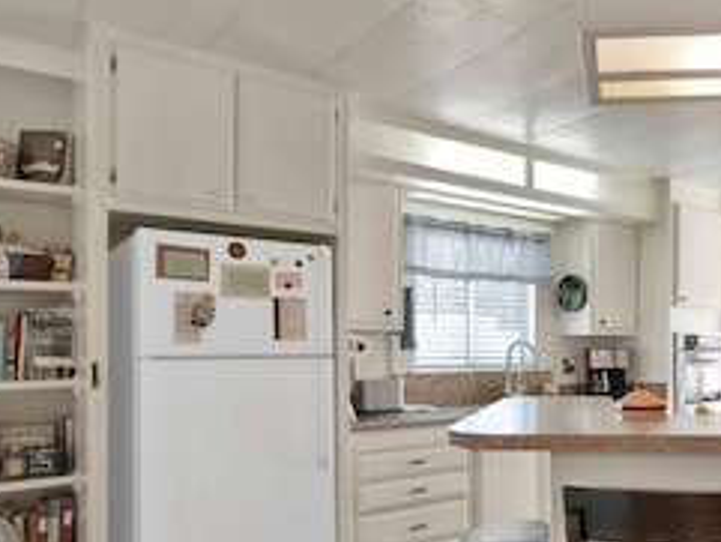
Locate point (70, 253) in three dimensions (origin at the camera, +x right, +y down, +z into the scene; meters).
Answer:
(-1.05, -0.03, 3.40)

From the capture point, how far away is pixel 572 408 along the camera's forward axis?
2.05m

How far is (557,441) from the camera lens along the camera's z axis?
152 centimetres

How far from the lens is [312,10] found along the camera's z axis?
284cm

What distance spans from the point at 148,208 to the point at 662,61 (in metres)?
2.00

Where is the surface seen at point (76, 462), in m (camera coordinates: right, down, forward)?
(-1.03, 0.78, 3.22)

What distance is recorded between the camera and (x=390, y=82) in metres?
3.41

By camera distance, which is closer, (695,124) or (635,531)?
(635,531)

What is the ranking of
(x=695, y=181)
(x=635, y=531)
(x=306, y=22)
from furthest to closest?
(x=695, y=181), (x=306, y=22), (x=635, y=531)

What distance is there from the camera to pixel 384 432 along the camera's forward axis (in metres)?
3.43

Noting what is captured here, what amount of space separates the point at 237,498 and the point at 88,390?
2.17 feet

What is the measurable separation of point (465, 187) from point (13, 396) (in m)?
2.25

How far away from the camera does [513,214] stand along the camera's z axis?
4747 millimetres

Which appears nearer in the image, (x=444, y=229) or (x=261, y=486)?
(x=261, y=486)

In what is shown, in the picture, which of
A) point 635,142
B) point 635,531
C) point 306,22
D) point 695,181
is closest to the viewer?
point 635,531

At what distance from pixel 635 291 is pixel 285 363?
273cm

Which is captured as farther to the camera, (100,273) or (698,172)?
(698,172)

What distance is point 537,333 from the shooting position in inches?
189

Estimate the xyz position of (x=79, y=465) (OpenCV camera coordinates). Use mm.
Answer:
(-1011, 790, 3194)

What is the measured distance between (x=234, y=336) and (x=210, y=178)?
65 cm

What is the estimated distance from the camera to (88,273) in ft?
10.3

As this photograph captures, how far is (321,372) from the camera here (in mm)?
3208

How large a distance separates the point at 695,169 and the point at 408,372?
2.24m
